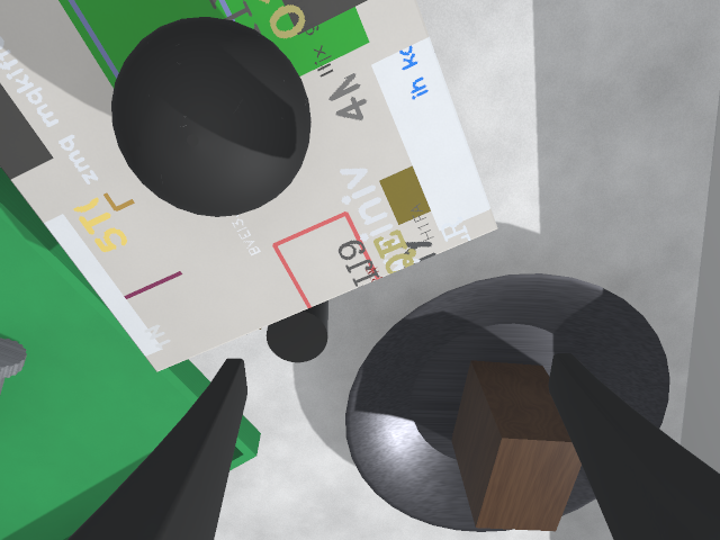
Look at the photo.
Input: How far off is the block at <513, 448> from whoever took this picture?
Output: 260 mm
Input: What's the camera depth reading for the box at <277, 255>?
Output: 212 mm
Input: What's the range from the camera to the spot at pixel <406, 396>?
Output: 324 mm
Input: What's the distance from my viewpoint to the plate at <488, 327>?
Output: 307 mm
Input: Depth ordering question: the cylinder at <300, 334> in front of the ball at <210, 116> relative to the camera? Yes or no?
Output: No
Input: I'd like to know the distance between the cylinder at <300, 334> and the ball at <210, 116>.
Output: 146 mm
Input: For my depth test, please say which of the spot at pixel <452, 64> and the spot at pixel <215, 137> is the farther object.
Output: The spot at pixel <452, 64>
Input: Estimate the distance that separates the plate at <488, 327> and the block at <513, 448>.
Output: 72 mm
